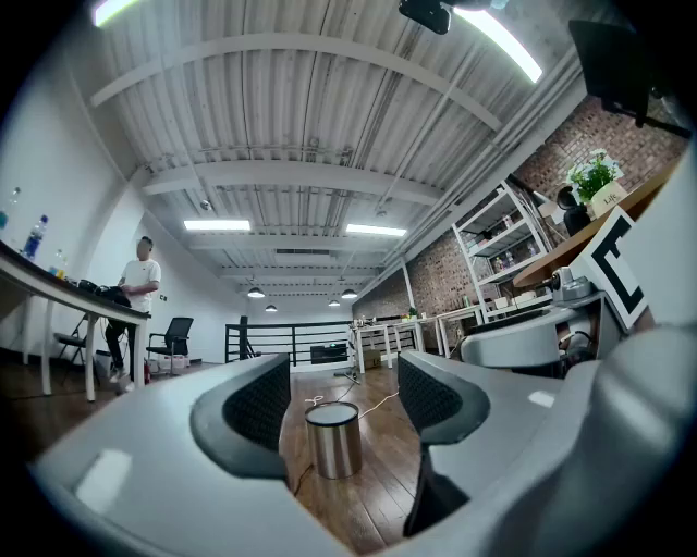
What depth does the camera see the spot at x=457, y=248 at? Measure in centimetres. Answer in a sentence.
Measured from the camera, the spot at x=457, y=248 is 278.0 cm away.

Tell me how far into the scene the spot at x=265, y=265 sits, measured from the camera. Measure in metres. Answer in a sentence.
From the lens, the spot at x=265, y=265 is about 4.875 m away.

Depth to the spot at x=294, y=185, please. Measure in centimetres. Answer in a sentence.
The spot at x=294, y=185 has a depth from the camera of 240.1 cm.

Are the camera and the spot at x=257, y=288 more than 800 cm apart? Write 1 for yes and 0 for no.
0

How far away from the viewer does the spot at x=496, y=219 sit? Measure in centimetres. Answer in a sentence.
From the lens, the spot at x=496, y=219 is about 184.3 cm away.

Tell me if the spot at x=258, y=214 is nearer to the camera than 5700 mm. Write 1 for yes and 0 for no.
1

